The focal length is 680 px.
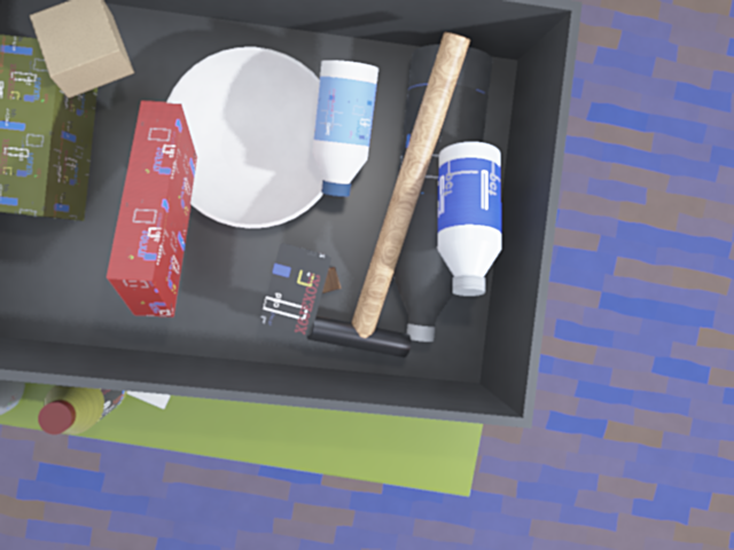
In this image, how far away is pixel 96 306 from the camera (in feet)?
2.52

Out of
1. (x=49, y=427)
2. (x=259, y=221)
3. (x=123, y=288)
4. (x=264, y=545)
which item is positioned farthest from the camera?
(x=264, y=545)

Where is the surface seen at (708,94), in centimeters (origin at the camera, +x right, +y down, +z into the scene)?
(87.8, -46.5, 175.4)

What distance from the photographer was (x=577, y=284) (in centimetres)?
174.5

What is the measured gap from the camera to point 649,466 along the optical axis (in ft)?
5.84

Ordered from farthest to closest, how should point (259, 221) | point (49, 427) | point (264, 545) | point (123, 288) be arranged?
1. point (264, 545)
2. point (259, 221)
3. point (49, 427)
4. point (123, 288)

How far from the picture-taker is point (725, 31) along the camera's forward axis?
175.1 centimetres

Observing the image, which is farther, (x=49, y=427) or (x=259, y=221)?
(x=259, y=221)

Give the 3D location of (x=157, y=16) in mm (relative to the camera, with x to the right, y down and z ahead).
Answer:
(-234, -289, 762)

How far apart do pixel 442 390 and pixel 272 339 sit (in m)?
0.20

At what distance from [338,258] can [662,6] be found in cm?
139.9

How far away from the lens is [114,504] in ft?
5.49

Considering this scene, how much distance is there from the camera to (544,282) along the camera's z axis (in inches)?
25.08

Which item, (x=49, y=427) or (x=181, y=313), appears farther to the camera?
(x=181, y=313)

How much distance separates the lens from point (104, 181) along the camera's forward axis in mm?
764

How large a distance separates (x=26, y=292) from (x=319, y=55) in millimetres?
424

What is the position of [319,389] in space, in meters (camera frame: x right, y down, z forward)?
(-0.047, 0.112, 0.670)

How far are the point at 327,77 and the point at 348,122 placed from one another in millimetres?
48

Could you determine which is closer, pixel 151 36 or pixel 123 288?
pixel 123 288

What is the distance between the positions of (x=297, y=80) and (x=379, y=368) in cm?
33.8

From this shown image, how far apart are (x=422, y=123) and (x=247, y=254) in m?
0.26

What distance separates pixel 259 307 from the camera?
2.568 feet

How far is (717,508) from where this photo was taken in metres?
1.80
